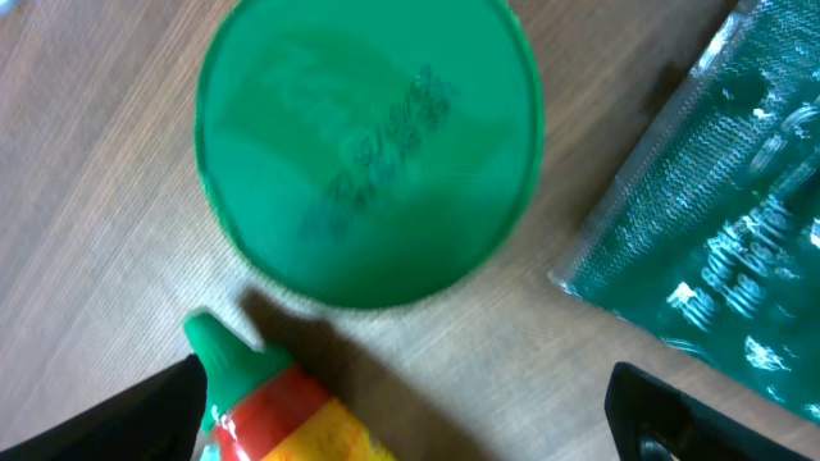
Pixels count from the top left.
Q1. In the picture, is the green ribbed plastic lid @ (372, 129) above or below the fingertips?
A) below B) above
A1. B

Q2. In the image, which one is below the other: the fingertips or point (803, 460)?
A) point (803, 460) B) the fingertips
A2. A

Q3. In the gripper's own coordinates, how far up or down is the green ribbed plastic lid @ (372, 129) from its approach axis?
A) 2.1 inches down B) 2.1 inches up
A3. B

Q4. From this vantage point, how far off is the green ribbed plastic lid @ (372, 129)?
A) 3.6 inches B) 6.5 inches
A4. A

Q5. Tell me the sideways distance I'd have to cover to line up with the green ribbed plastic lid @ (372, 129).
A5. 0.3 inches to the left

